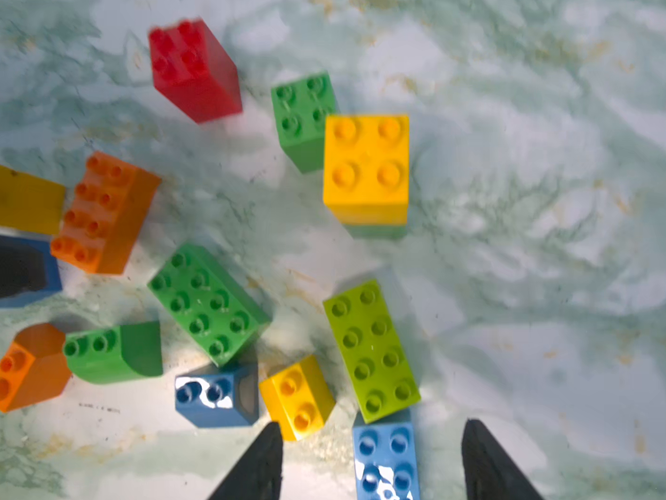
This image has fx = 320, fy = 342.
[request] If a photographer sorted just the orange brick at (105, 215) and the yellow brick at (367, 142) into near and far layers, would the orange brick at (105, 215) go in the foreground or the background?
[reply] the background
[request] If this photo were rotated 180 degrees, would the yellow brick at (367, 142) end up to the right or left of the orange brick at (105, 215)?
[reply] left
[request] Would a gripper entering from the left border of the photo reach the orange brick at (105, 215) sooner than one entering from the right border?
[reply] yes
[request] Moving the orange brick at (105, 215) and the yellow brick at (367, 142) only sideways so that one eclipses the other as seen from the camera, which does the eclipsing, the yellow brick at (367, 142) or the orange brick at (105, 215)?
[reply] the yellow brick
